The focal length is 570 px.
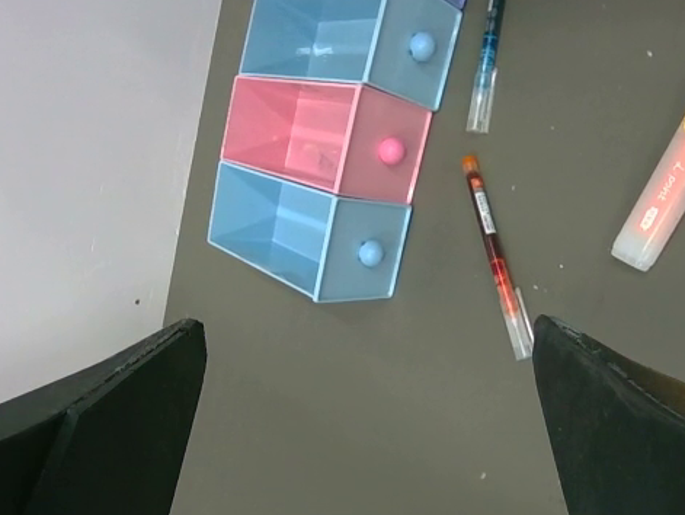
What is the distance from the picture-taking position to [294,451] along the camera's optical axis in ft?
1.69

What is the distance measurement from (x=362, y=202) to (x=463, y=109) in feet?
0.32

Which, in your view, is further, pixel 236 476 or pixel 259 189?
pixel 236 476

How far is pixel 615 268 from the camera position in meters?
0.32

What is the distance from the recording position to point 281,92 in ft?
1.71

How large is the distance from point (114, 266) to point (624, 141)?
555 mm

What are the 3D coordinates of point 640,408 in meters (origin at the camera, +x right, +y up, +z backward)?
(0.047, -0.024, -0.087)

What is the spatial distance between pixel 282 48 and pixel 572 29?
0.26 metres

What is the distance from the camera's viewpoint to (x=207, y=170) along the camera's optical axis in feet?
2.18

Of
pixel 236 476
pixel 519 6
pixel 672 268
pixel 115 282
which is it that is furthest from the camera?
pixel 115 282

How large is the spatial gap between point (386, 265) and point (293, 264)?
9.1 centimetres

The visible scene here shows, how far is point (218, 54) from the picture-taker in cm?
66.4

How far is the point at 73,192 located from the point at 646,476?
2.087 feet

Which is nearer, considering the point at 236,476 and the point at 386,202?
the point at 386,202

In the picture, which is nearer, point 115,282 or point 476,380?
point 476,380

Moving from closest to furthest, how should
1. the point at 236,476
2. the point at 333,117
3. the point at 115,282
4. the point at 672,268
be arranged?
the point at 672,268 → the point at 333,117 → the point at 236,476 → the point at 115,282

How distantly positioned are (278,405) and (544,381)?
43.0 cm

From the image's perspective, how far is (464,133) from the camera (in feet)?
1.31

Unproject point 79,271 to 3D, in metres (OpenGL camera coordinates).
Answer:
(-0.294, -0.015, -0.642)

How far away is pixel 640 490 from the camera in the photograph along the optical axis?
88 mm

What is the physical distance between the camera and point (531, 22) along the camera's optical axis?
1.203ft

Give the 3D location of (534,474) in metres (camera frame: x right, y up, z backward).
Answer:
(0.118, -0.134, -0.345)

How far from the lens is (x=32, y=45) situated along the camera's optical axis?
1.830ft
